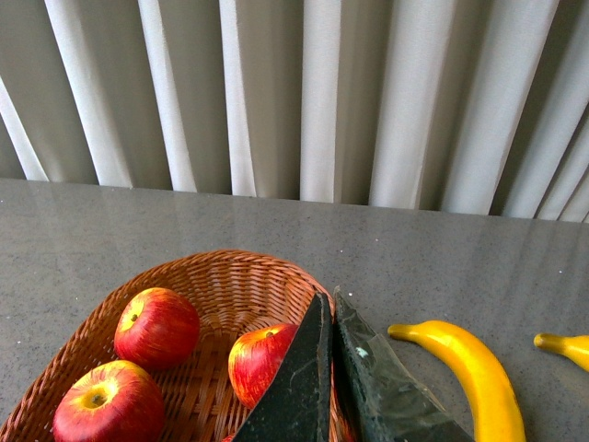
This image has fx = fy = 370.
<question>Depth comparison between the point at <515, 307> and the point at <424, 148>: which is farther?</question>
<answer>The point at <424, 148> is the more distant one.</answer>
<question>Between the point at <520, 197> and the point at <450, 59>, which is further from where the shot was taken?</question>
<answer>I think the point at <520, 197>.</answer>
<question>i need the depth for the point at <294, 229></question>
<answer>Roughly 60.3 centimeters from the viewpoint.</answer>
